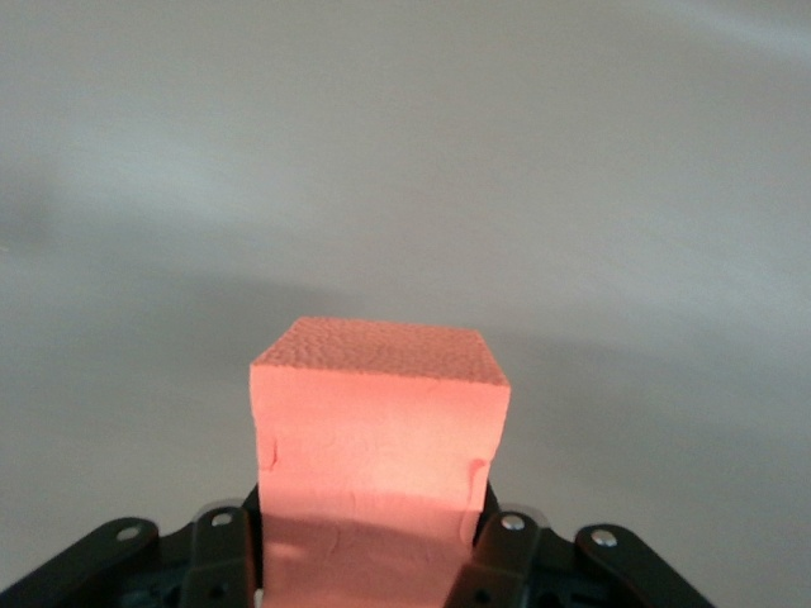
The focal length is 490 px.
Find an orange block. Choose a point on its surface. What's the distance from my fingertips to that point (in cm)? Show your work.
Where the fingertips would meet: at (378, 495), depth ≈ 16.4 cm
Orange block: at (378, 417), depth ≈ 11.2 cm
Forward = object depth − fingertip depth = 11.2 − 16.4 = -5.2 cm
Right of the fingertips ≈ 0.3 cm
Down from the fingertips ≈ -3.8 cm
Straight-line distance = √(forward² + right² + down²) = √((-5.2)² + 0.3² + (-3.8)²) = 6.4 cm
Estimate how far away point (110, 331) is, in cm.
34.4
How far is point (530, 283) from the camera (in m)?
0.32
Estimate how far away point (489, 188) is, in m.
0.32
